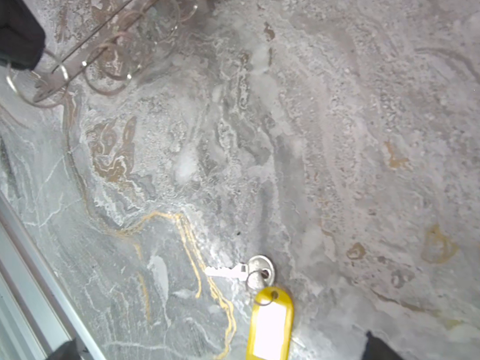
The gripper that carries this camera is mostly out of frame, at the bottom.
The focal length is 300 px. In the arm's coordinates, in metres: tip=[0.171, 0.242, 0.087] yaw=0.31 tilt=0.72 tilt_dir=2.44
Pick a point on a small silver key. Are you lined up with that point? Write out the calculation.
Small silver key: pixel (251, 271)
Where the gripper would land, going straight down: (273, 302)
Error right in the picture ≈ -0.013 m
Error up in the picture ≈ 0.014 m
Picture right, in the arm's axes = (cos(yaw), sin(yaw)) = (cos(0.31), sin(0.31)) = (0.952, 0.305)
Picture up, in the arm's axes = (-sin(yaw), cos(yaw)) = (-0.305, 0.952)
Move = error right · picture right + error up · picture up = -0.013 · (0.952, 0.305) + 0.014 · (-0.305, 0.952) = (-0.017, 0.009) m
New position = tip + move = (0.171, 0.242) + (-0.017, 0.009) = (0.154, 0.251) m
Distance to move = √((-0.017)² + 0.009²) = 0.019 m
Lined up (within 0.02 m)? 0.019 < 0.02, so yes
